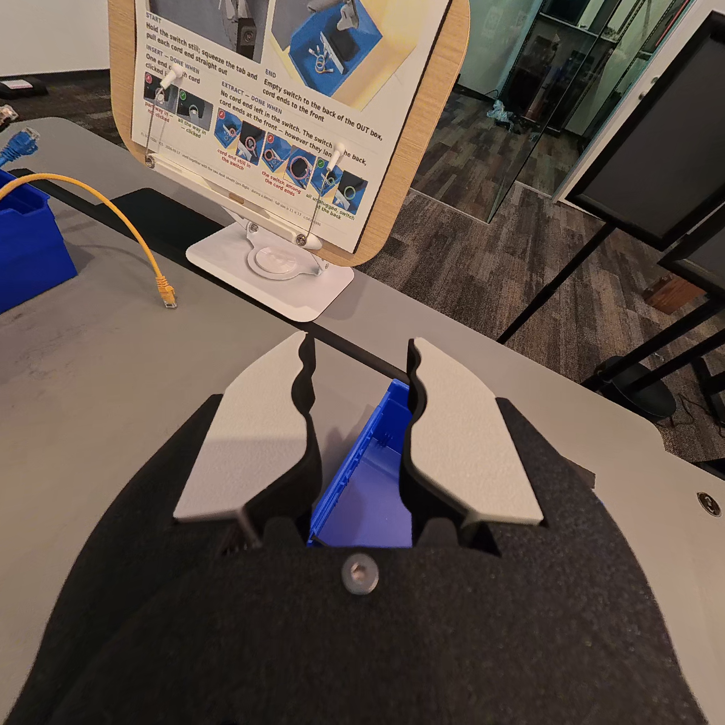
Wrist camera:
I want to know how far the white-based instruction stand seen at (274, 270) is from the camera. In millimetres, please. Answer in a sentence. The camera depth at the white-based instruction stand seen at (274, 270) is 469 mm.
Quick one: depth of the spot at pixel (329, 491)? In millimetres, please. Answer in a sentence. The spot at pixel (329, 491) appears at a camera distance of 213 mm.
Which is the more faraway one, the spot at pixel (499, 6) or the spot at pixel (704, 642)? Answer in a sentence. In terms of distance to the camera, between the spot at pixel (499, 6) and the spot at pixel (704, 642) the larger belongs to the spot at pixel (499, 6).
What distance separates the spot at pixel (14, 6) from the camera? In millimetres, please. Answer in a sentence. From the lens, the spot at pixel (14, 6) is about 1864 mm away.
